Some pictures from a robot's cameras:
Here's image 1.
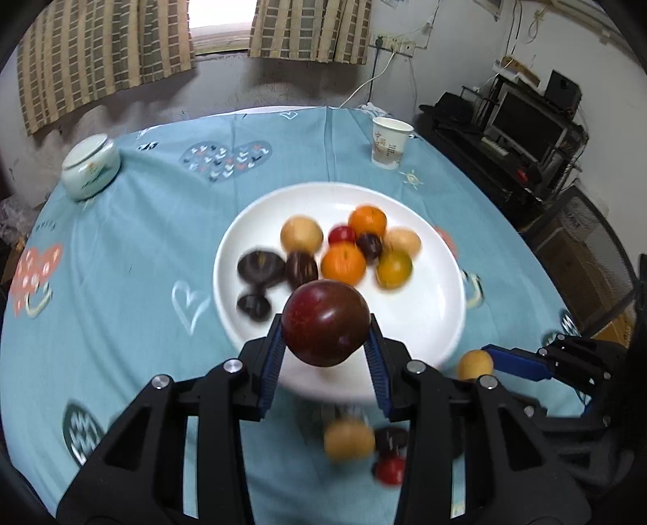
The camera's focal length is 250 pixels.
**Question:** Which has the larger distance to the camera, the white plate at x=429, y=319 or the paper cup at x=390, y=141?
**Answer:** the paper cup

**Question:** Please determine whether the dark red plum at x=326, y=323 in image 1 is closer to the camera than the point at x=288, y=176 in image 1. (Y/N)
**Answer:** Y

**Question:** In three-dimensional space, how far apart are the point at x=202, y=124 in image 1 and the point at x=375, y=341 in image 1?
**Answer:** 562 millimeters

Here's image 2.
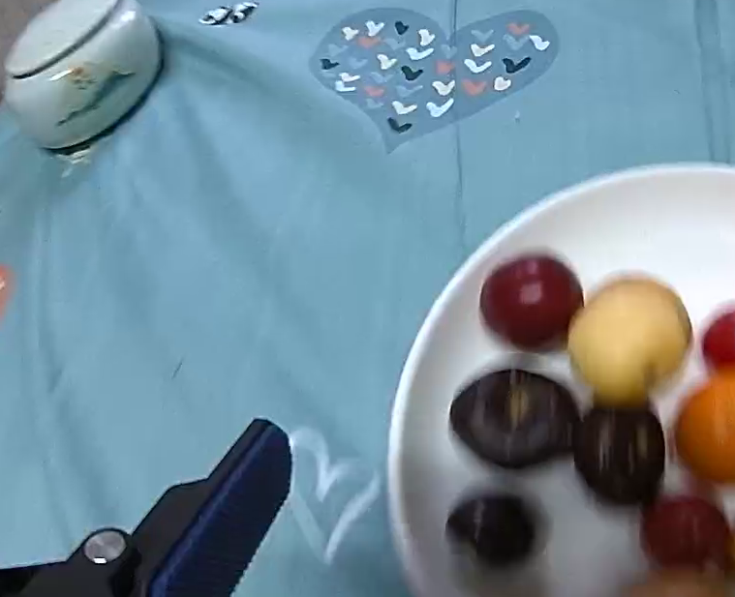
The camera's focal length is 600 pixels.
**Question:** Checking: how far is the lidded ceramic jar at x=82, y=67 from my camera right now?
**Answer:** 378 millimeters

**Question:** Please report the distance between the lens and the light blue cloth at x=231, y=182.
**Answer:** 347 millimeters

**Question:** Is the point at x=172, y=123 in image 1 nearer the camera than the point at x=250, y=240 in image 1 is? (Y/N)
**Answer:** N

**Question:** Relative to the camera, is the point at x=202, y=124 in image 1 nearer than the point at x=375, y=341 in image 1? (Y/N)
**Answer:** N

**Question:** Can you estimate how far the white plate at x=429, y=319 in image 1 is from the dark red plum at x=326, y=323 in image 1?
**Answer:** 184 millimeters

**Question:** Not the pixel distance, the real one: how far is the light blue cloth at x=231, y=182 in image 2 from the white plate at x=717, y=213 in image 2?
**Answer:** 267 millimeters

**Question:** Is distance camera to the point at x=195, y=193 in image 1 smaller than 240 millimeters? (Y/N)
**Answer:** N

